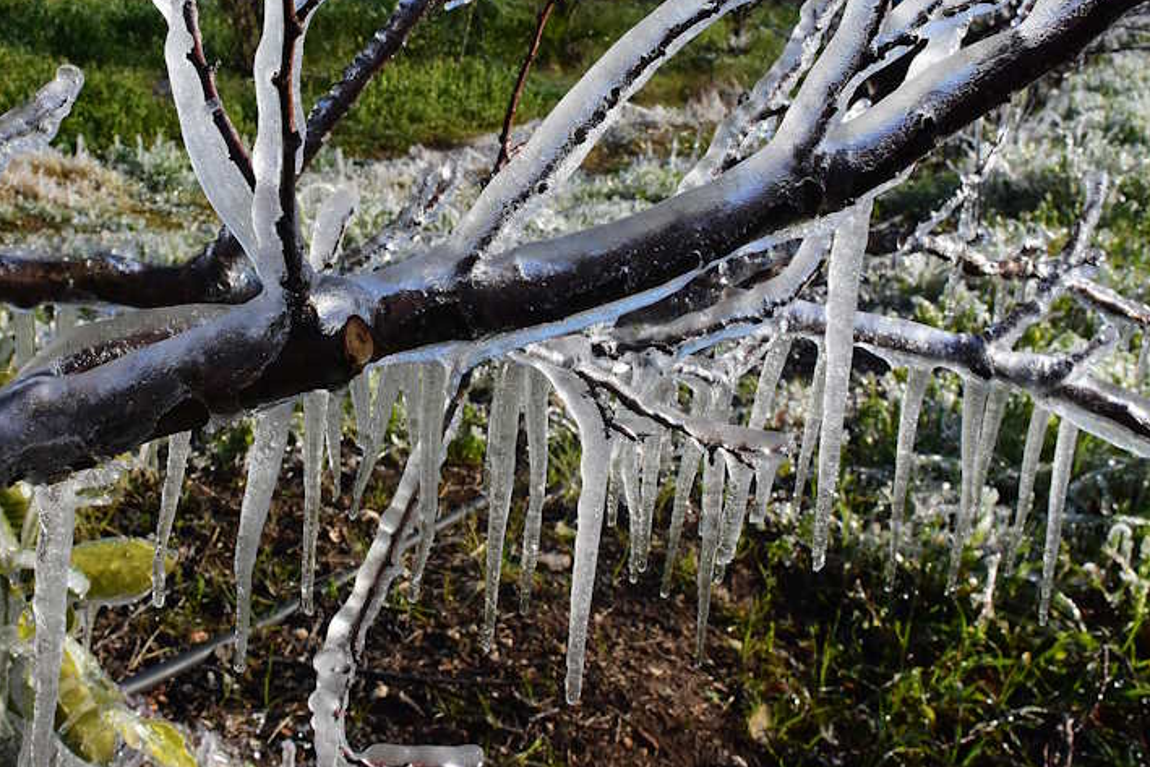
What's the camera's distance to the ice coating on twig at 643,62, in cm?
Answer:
It's 62.7 centimeters away.
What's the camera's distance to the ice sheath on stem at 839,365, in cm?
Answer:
It's 76.8 centimeters away.
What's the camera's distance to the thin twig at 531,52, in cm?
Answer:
It's 71.5 centimeters away.
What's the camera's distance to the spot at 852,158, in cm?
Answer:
It's 61.9 centimeters away.
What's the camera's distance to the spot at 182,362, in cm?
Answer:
It's 57.7 centimeters away.
